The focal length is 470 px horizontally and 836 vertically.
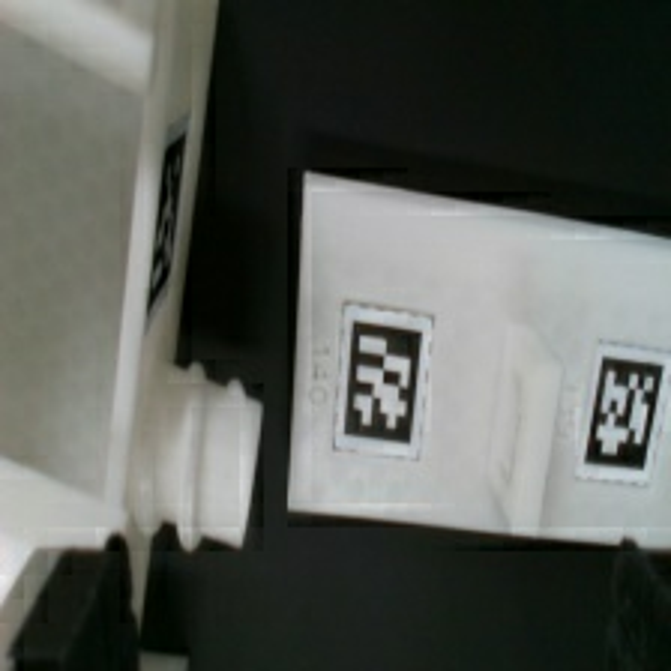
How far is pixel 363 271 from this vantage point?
0.127 m

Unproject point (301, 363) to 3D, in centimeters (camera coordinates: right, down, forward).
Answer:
(-1.1, 0.5, 13.0)

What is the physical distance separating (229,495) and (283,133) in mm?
58

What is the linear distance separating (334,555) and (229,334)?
55 millimetres

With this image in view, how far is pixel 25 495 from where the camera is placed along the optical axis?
9.1 centimetres

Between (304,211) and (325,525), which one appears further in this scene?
(325,525)

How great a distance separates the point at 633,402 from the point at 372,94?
0.306ft

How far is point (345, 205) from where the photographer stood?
0.407 ft

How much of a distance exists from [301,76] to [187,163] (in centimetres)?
3.4

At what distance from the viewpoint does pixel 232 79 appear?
12.7 cm

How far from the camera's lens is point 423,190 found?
13.8 cm

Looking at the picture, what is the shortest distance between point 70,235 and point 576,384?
145 millimetres

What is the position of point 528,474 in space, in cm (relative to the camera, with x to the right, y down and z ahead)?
(4.9, 2.1, 12.3)

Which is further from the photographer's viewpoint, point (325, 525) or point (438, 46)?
point (325, 525)

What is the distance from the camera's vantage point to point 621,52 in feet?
0.444

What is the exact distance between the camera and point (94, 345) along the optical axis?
135mm

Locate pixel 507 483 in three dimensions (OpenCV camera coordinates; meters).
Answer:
(0.045, 0.023, 0.128)

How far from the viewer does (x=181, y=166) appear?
10.9 cm

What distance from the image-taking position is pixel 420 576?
16.3cm

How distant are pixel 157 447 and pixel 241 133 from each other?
0.177 feet

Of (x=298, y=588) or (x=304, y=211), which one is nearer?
(x=304, y=211)
